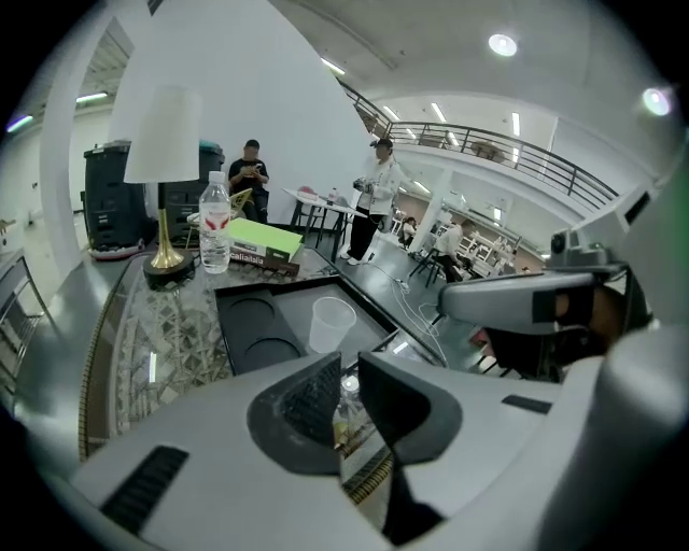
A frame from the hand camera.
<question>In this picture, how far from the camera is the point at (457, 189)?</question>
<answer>Approximately 348.6 cm</answer>
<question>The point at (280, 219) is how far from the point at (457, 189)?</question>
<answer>Approximately 429.4 cm</answer>
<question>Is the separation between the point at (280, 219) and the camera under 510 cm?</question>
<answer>Yes</answer>
